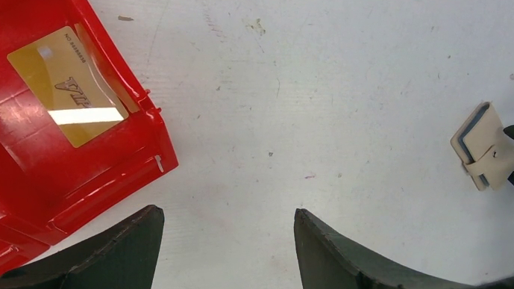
Q1. In screen terms, is the red tray @ (x=29, y=185) up or down from the gold card?
A1. down

Q2. The red tray @ (x=29, y=185) left or right of gripper?
A2. left

Q3. In the frame, is the gold card left or right of the gripper jaws?
A3. left

Q4. Would a 50 mm advance along the gripper axis leave the fingertips short of the level of the red tray @ (x=29, y=185)? Answer yes or no.
A4. yes

